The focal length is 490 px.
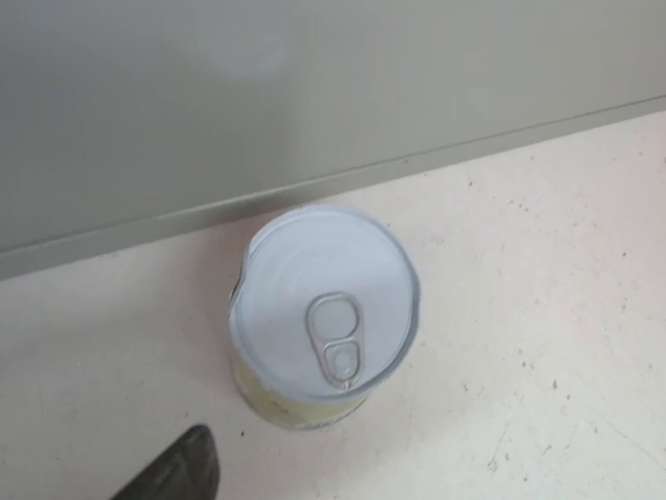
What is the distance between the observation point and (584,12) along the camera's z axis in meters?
0.21

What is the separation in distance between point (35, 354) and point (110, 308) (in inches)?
1.15

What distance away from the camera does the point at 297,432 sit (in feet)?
0.79

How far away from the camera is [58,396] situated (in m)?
0.24

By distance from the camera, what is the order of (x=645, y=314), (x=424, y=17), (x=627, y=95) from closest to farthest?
(x=424, y=17) → (x=645, y=314) → (x=627, y=95)

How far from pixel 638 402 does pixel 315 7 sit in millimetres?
264

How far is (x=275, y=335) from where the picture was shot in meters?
0.20

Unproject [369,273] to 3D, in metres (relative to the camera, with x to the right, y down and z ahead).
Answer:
(0.017, 0.008, 0.209)

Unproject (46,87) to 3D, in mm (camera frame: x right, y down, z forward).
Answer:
(-84, -48, 167)

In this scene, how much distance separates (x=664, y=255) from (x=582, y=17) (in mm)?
186

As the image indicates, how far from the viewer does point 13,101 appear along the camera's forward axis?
0.17m

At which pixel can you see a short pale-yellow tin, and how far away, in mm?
(325, 311), 201 mm

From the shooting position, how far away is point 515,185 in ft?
1.03

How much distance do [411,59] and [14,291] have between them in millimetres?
195

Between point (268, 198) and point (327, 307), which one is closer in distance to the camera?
point (327, 307)

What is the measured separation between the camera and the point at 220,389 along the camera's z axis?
0.805 feet

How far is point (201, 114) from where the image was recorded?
0.20 metres

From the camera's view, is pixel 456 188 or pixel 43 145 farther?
pixel 456 188
